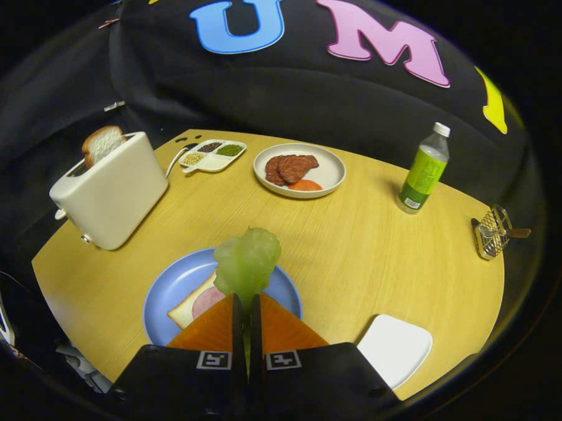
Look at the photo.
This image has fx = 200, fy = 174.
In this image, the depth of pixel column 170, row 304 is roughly 21.1 centimetres.
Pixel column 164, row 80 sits 54.3 centimetres from the camera.
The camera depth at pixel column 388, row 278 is 27.2 centimetres.
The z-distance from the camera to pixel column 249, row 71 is 47.1 centimetres.
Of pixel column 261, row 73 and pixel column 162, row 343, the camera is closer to pixel column 162, row 343.
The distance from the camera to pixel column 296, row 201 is 38.9 centimetres.
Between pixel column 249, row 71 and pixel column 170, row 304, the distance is 68.0 centimetres.
